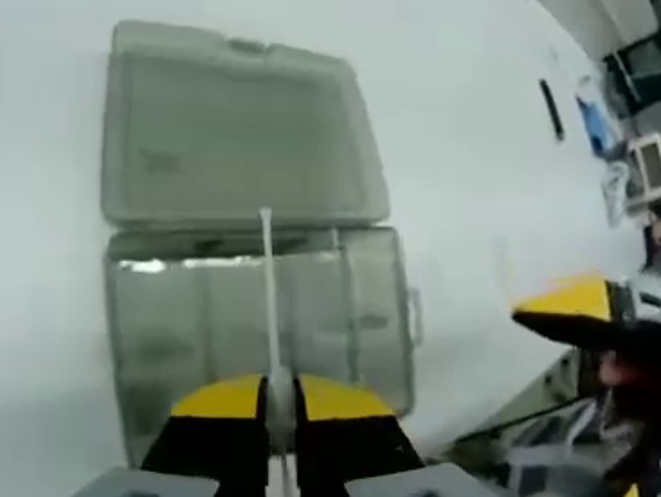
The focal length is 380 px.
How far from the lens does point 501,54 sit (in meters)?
0.498

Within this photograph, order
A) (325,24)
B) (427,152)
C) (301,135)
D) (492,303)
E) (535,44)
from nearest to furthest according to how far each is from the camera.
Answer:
(301,135)
(325,24)
(427,152)
(492,303)
(535,44)

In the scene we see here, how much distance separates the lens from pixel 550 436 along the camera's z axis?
104.6 centimetres

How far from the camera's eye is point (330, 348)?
243mm

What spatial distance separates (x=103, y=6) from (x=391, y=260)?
247mm

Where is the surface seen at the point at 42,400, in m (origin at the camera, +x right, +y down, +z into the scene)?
(-0.140, 0.082, 0.141)

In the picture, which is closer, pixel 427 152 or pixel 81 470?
pixel 81 470

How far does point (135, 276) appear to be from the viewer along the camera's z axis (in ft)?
0.592

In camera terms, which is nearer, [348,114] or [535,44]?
[348,114]

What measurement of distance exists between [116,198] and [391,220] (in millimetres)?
200

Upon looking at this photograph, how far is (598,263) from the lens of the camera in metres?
0.643

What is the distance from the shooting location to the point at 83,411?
0.154 meters

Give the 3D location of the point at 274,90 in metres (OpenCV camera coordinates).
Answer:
(-0.034, -0.099, 0.226)

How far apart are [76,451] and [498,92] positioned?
567 millimetres

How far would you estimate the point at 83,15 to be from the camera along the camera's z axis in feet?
0.557

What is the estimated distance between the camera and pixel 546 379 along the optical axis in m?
2.073

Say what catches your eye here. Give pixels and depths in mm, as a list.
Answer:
- fixture (258, 321): 218 mm

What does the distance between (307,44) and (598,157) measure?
89.5 cm
